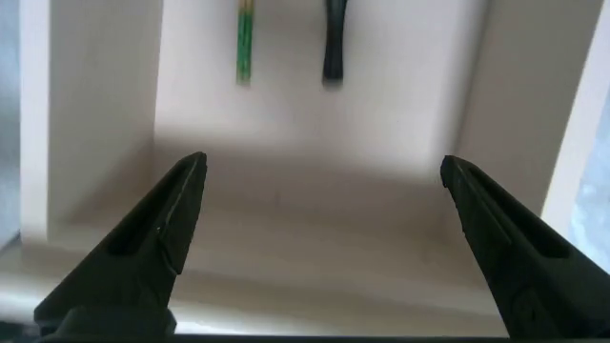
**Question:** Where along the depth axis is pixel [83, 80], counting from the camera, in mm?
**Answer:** 224

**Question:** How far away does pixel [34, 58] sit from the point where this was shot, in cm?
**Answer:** 18.8

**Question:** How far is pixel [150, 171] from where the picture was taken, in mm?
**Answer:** 349

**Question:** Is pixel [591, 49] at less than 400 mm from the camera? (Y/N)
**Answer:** Y

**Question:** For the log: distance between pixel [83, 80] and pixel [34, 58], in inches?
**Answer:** 1.4

